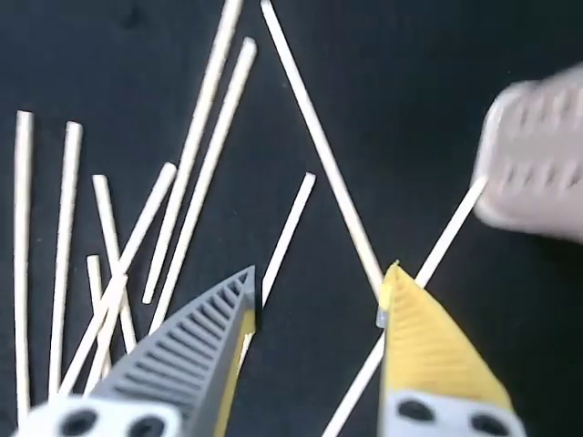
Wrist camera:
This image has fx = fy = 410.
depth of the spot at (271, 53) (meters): 0.217
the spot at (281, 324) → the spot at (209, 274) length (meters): 0.049
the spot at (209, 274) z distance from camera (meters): 0.231
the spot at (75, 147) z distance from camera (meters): 0.228
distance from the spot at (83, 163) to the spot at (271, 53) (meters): 0.119
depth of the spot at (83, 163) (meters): 0.229
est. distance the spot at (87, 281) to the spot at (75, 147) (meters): 0.075
